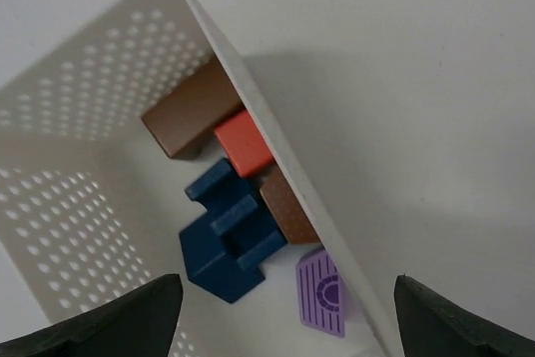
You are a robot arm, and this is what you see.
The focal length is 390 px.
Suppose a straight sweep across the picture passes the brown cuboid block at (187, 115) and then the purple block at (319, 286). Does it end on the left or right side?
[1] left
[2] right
2
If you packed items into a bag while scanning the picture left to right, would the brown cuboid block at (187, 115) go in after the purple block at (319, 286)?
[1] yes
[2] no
2
